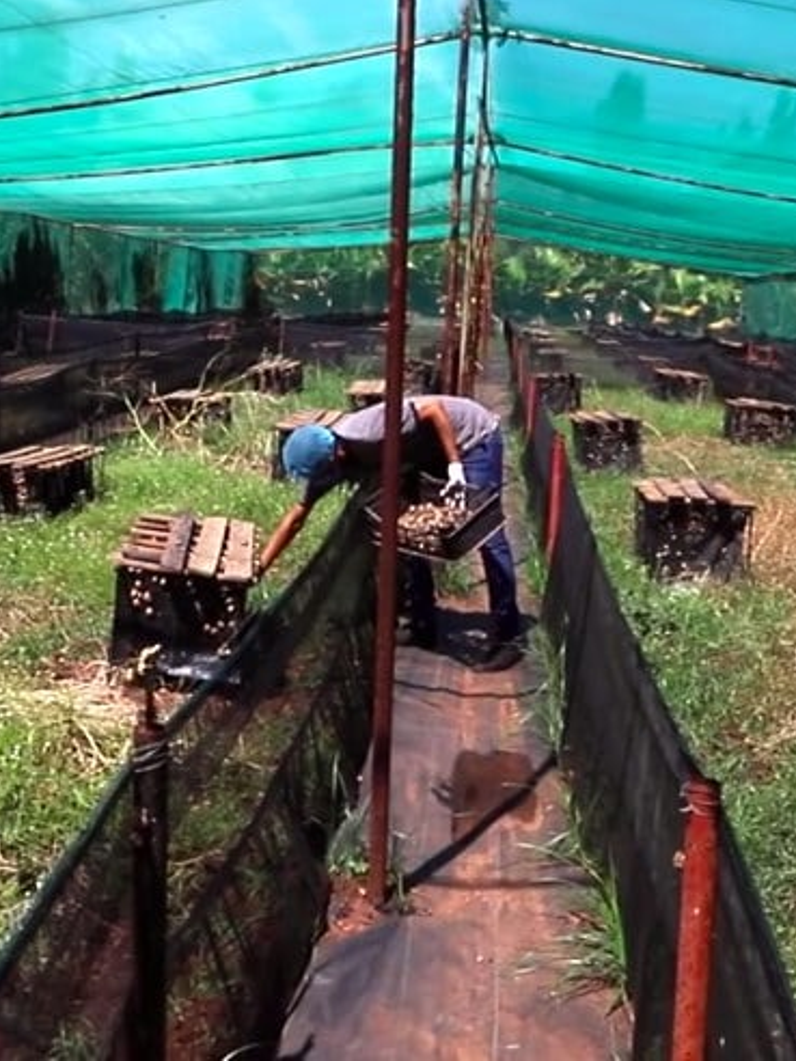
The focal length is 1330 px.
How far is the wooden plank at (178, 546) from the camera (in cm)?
623.2
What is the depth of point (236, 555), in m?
6.207
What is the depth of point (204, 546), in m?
6.244
